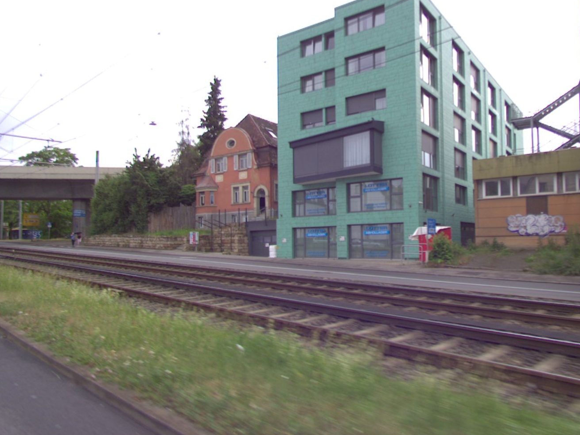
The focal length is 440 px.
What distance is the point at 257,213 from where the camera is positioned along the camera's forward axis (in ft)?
146

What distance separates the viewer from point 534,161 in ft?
84.2

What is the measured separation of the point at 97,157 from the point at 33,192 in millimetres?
15260

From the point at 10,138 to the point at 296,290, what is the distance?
1019 inches

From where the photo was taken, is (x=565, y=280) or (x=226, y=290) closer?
(x=226, y=290)

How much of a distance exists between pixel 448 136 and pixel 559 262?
18.2m

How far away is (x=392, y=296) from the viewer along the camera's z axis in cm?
1071

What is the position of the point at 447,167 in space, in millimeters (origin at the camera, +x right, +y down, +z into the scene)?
(12037, -3728, 32808)

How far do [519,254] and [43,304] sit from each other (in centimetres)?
2332

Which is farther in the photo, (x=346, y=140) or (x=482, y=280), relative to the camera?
(x=346, y=140)

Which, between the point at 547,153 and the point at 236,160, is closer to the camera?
the point at 547,153

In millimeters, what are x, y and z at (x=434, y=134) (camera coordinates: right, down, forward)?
(10371, -5792, 30953)

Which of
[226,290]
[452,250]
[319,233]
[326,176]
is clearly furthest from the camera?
[319,233]

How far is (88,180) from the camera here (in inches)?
2559

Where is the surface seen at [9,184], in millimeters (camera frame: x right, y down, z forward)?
(-39230, -4495, 66628)

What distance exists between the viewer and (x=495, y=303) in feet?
29.0

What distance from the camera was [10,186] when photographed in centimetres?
6747

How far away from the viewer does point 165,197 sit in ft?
157

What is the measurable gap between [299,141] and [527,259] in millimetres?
20245

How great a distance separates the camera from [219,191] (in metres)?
47.7

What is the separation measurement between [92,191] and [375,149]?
173ft

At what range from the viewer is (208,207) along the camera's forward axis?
157ft

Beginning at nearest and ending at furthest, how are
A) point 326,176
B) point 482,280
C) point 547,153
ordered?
point 482,280 < point 547,153 < point 326,176
